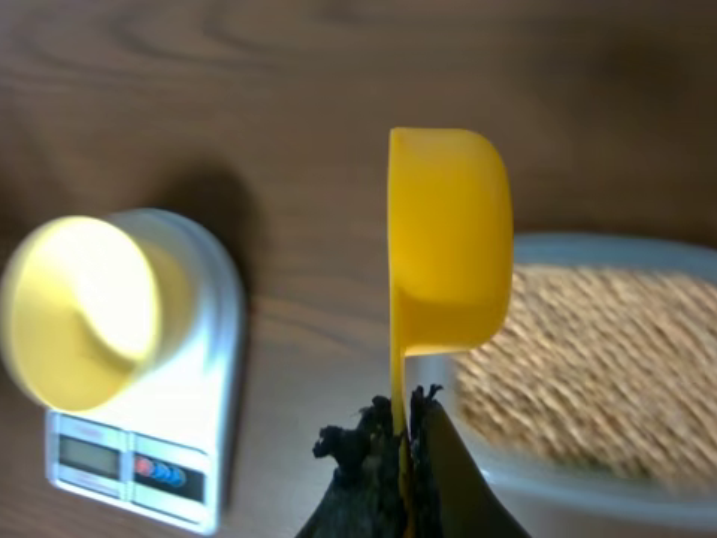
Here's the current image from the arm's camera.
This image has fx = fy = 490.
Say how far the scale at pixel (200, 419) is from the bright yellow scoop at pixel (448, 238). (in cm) About 29.6 cm, straight-line.
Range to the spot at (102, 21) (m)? It's roughly 0.421 m from the lens.
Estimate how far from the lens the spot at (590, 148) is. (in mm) 284 mm.
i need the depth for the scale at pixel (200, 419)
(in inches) I'd estimate 13.4 in.
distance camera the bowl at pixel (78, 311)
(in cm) Approximately 34.7 cm.
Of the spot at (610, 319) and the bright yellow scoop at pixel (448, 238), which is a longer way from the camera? The spot at (610, 319) is the more distant one.
